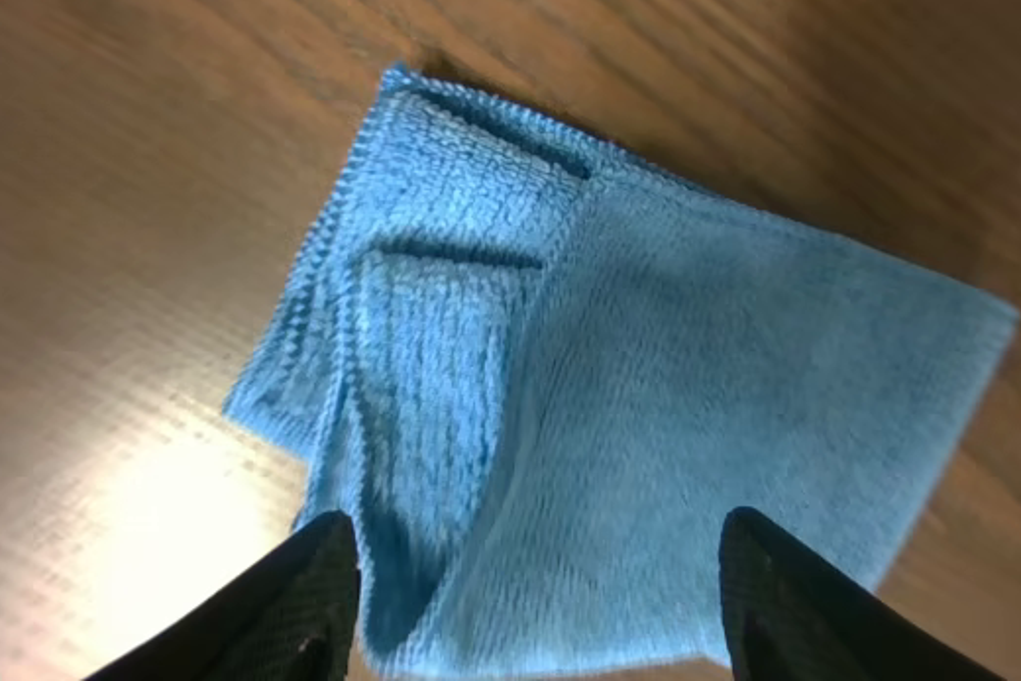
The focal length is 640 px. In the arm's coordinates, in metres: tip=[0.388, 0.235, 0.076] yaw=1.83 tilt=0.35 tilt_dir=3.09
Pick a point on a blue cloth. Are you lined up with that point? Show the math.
Blue cloth: at (582, 358)
Spot straight below the gripper: (506, 455)
Gap right in the image ≈ 0.018 m
Gap up in the image ≈ 0.021 m
Image right, in the arm's axes = (cos(yaw), sin(yaw)) = (cos(1.83), sin(1.83)) = (-0.256, 0.967)
Image up, in the arm's axes = (-sin(yaw), cos(yaw)) = (-0.967, -0.256)
Move = gap right × image right + gap up × image up = 0.018 × (-0.256, 0.967) + 0.021 × (-0.967, -0.256) = (-0.025, 0.012) m
Target = tip + move = (0.388, 0.235) + (-0.025, 0.012) = (0.363, 0.247) m
Length of the move = √((-0.025)² + 0.012²) = 0.028 m
Lined up (within 0.02 m)? 0.028 ≥ 0.02, so no
